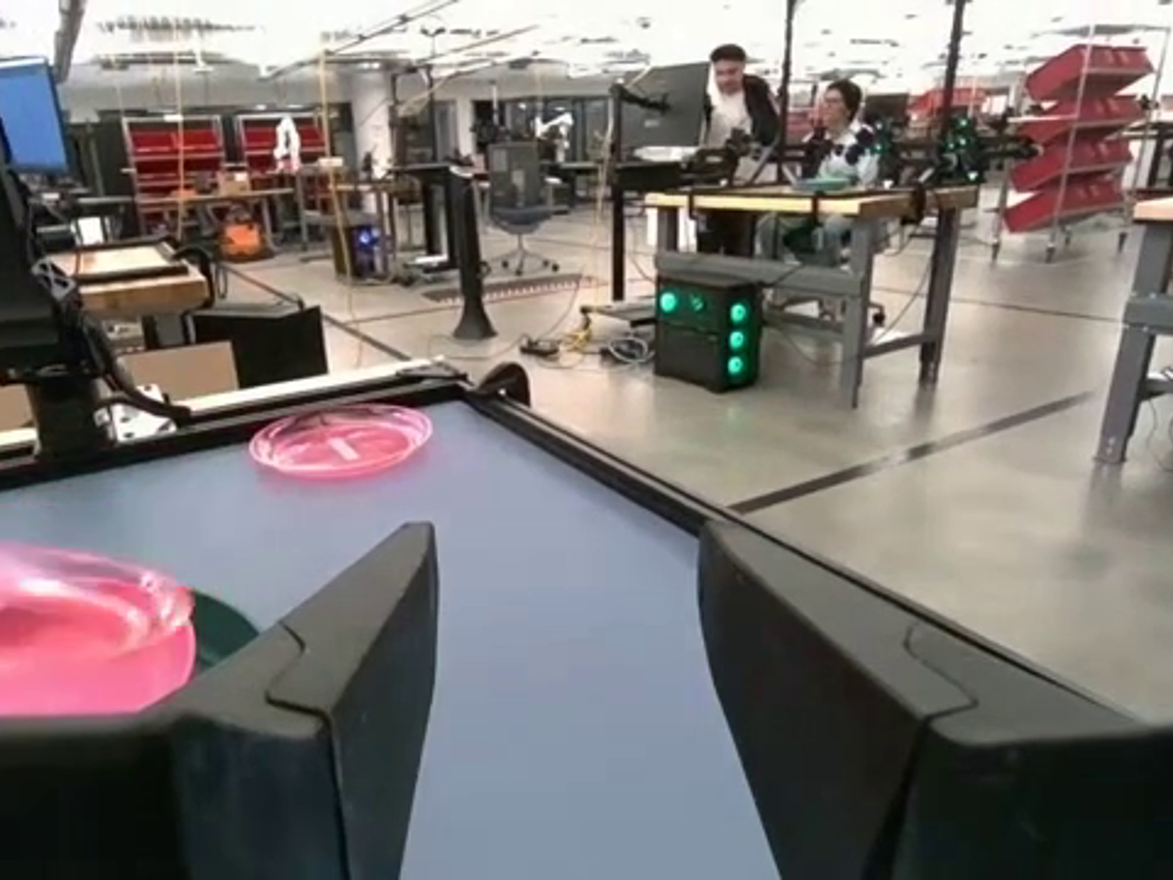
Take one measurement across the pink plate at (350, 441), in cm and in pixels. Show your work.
True size: about 16.0 cm
Edge pixels: (250, 454), (432, 431)
Apparent size = sqrt((432 - 250)^2 + (454 - 431)^2) = 183 px
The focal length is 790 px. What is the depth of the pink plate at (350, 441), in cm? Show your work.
Depth = focal length * true size / apparent size = 790 * 16.0 / 183 = 69.1 cm
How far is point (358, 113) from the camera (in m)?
4.66
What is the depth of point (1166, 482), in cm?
235.9
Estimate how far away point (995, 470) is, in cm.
252.2
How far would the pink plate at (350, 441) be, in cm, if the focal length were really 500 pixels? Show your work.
Depth = focal length * true size / apparent size = 500 * 16.0 / 183 = 43.7 cm
